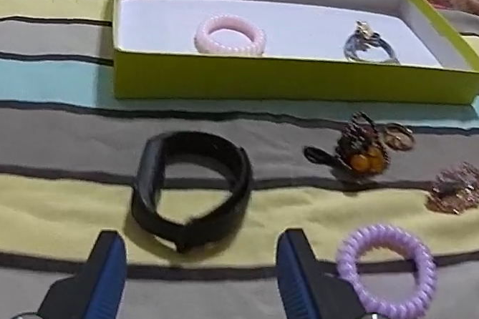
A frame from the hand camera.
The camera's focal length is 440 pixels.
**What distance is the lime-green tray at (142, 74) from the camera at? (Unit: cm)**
approximately 24.7 centimetres

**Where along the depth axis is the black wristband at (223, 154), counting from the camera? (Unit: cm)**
approximately 22.4 centimetres

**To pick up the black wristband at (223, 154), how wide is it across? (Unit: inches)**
approximately 2.0 inches

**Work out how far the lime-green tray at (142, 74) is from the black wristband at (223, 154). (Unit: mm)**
approximately 66 millimetres

